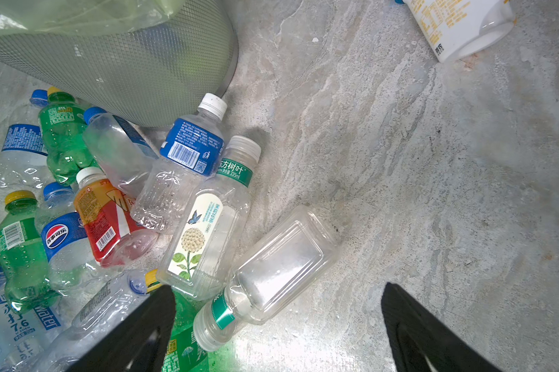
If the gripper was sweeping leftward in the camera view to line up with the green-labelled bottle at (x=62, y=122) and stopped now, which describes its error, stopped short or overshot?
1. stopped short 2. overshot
1. stopped short
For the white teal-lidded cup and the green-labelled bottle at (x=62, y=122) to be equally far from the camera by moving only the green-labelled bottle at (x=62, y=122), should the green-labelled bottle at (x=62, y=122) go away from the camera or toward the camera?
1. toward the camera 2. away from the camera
1. toward the camera
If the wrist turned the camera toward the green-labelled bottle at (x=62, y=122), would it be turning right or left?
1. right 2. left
2. left
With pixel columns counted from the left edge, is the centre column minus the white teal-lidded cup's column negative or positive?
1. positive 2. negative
2. negative
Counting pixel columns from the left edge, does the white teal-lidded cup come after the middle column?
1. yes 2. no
1. yes
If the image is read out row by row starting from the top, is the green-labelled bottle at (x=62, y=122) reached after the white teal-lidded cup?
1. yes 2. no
1. yes
